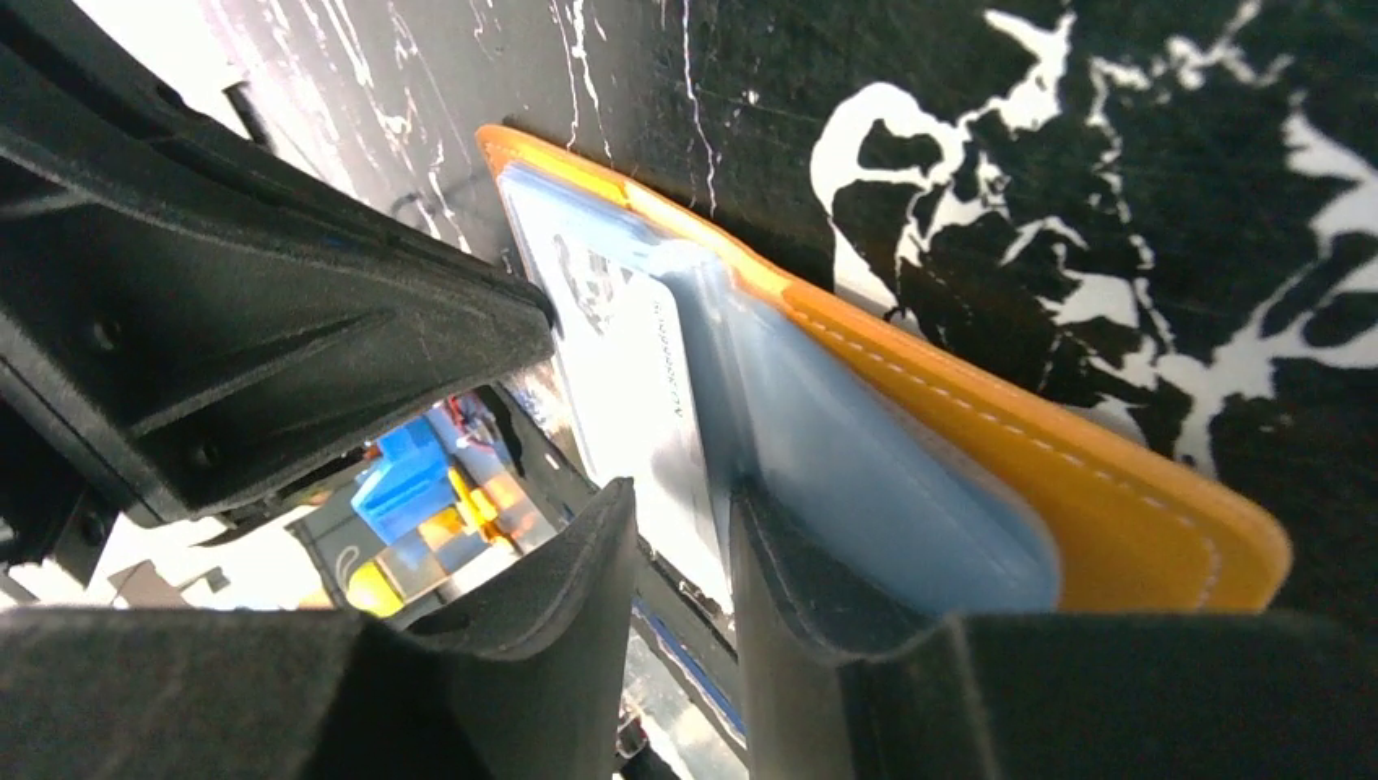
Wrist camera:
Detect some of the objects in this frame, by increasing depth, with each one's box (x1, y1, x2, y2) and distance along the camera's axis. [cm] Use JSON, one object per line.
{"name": "yellow plastic object", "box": [478, 125, 1290, 611], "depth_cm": 7.0}
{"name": "yellow plastic object", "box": [346, 561, 403, 618], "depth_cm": 80.2}

